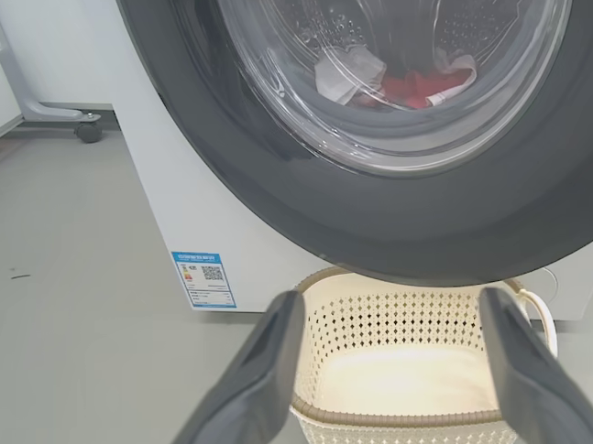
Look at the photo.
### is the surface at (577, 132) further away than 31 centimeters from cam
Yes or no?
No.

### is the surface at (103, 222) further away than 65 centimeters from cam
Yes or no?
Yes.

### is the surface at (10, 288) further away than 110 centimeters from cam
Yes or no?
No.

